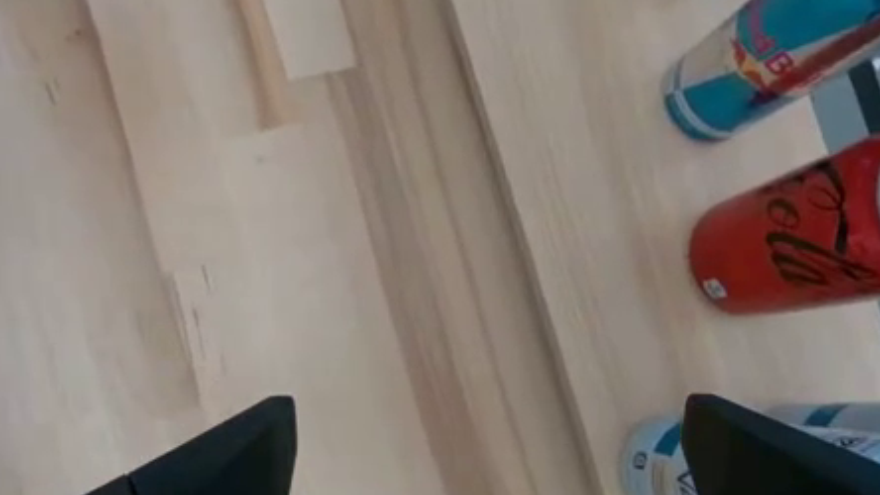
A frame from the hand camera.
- If the photo were a map with north at the top, would the red can at [875, 222] be south of the blue can at [845, 0]?
(1) yes
(2) no
- (1)
- To slide the red can at [875, 222] toward the centre of the photo, which side of it should I push, right or left?
(1) left
(2) right
- (2)
- If the red can at [875, 222] were pushed sideways until it fit snugly against the white canned beverage at [660, 486], which way would it travel in the photo, right or left?
(1) left
(2) right
- (1)
- A gripper sweeps horizontally across the image from the left edge to the right edge. Which does it pass first, the white canned beverage at [660, 486] or the blue can at [845, 0]?
(1) the white canned beverage
(2) the blue can
- (1)
- When listing objects in order starting from the image's right edge, does the blue can at [845, 0] come before or after the gripper?
(1) after
(2) before
- (2)
